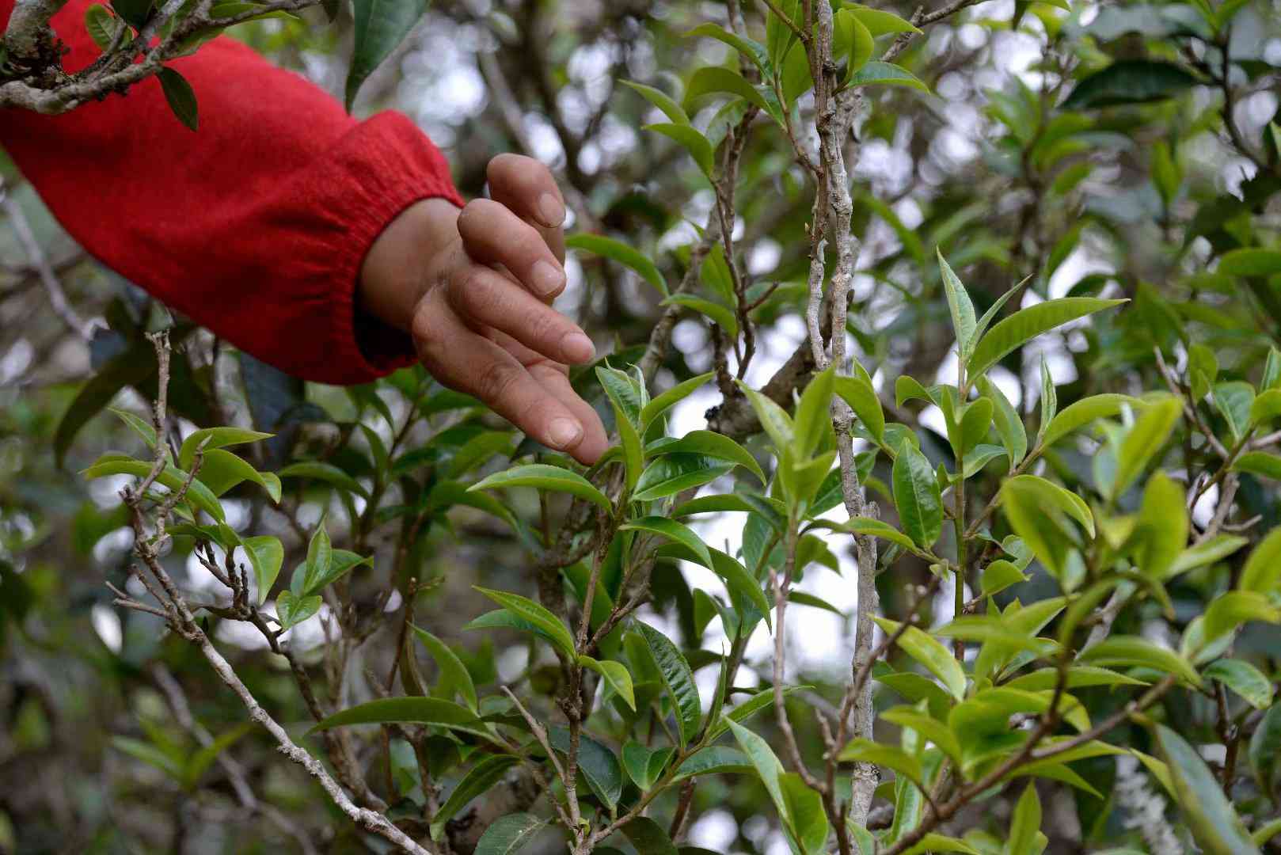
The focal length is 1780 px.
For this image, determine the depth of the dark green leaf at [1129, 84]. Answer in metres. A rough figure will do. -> 1.03 metres
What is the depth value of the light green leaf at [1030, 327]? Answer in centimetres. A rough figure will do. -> 70 centimetres
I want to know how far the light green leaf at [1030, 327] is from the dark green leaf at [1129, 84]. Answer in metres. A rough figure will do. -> 0.40 metres
